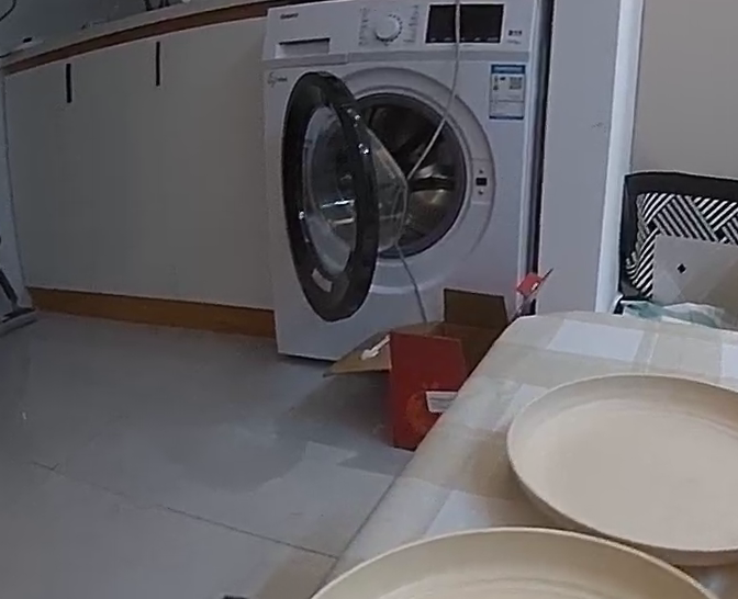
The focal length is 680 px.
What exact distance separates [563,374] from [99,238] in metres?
1.815

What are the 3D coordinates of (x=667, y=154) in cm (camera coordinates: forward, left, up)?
(165.2, -77.0, 41.2)

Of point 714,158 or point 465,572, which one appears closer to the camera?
point 465,572

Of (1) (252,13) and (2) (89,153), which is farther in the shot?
(2) (89,153)

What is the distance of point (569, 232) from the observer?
1.309m

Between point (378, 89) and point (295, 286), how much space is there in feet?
1.615

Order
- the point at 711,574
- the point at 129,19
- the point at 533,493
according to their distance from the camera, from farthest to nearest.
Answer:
the point at 129,19
the point at 533,493
the point at 711,574

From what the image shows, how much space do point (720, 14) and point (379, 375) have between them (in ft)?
4.132

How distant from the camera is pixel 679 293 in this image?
67.59 inches

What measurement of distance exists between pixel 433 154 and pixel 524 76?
0.796 feet

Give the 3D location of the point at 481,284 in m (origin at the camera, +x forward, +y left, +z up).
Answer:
(1.373, -0.230, 0.031)

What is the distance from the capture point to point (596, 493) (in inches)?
14.27

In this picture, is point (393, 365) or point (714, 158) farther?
point (714, 158)

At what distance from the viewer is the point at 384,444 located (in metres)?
1.266

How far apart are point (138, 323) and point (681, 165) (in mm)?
1631

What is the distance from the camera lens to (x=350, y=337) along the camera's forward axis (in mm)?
1548

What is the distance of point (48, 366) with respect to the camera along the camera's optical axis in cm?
177.6

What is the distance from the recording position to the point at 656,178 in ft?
5.406

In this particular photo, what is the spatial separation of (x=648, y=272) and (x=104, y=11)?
2.172 m

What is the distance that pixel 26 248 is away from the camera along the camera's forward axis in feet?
7.161

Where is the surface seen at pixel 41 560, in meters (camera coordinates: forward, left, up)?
(1.003, 0.592, -0.402)

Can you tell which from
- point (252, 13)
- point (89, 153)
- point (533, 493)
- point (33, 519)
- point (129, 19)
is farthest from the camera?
point (89, 153)

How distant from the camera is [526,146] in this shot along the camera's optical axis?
4.140ft
